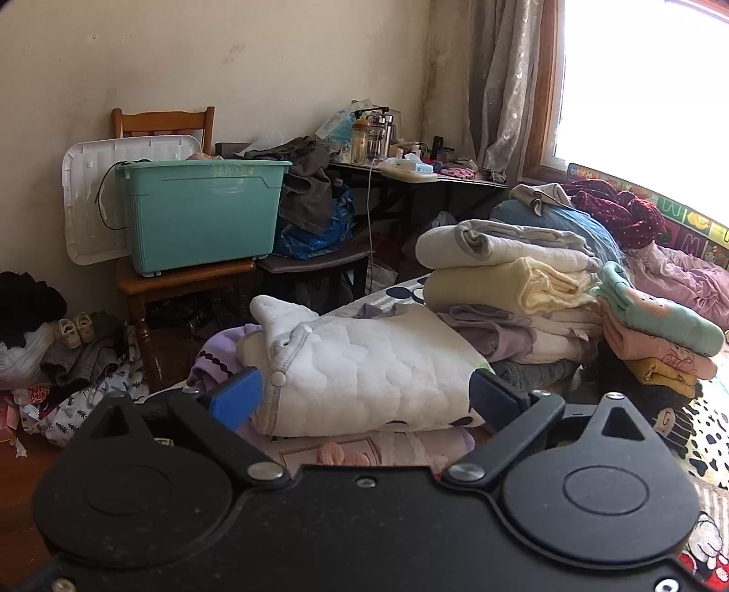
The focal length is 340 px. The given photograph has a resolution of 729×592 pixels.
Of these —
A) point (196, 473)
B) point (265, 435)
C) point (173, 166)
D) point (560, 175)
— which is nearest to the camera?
point (196, 473)

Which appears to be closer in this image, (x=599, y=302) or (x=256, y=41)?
(x=599, y=302)

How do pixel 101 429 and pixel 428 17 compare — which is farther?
pixel 428 17

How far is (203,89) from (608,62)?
1968 mm

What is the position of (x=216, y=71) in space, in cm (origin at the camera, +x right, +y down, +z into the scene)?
(-58.0, -85.6, 101.2)

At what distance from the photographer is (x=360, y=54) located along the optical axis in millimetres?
1419

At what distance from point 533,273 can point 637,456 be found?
0.879 ft

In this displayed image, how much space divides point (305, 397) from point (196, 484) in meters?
0.142

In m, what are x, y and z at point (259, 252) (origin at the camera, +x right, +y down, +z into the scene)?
(-0.314, -0.121, 0.961)

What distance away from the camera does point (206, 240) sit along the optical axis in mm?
826

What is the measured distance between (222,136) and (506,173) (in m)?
1.411

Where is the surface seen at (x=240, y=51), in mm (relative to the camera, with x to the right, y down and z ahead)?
(-505, -970, 1036)

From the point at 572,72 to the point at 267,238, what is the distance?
5.870 ft

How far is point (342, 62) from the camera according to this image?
137.1 centimetres

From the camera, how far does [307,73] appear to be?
1275 mm

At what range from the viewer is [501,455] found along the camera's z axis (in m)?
0.064

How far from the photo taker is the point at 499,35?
1344 millimetres

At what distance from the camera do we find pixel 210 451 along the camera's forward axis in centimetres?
6.3

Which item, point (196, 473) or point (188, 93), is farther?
point (188, 93)

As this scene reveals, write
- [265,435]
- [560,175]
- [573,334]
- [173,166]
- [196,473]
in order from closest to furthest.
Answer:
[196,473]
[265,435]
[573,334]
[173,166]
[560,175]

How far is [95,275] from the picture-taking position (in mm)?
943

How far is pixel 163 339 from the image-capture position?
0.919m
